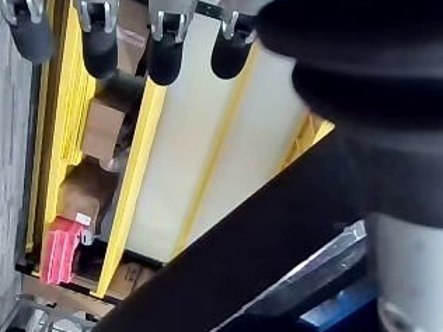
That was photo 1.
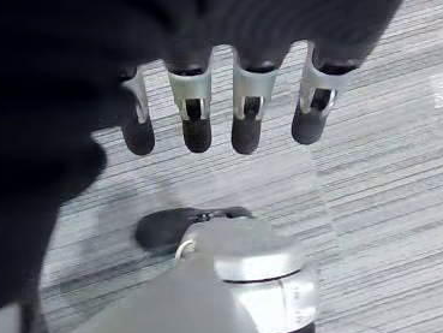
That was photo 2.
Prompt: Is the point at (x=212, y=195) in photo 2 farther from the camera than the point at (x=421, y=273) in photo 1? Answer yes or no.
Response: Yes.

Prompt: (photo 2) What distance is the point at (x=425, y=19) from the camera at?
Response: 0.640 metres.

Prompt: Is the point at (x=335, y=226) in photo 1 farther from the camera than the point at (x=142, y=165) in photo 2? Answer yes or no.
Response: No.

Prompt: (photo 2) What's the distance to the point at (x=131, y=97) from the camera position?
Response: 0.080 metres.

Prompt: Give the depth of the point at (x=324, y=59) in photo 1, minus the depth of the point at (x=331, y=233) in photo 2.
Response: -0.531 metres.

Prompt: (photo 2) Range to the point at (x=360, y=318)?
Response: 0.585 metres.

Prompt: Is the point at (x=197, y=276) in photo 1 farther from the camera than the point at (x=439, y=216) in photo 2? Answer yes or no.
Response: No.

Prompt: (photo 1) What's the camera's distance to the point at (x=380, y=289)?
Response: 0.102 metres.

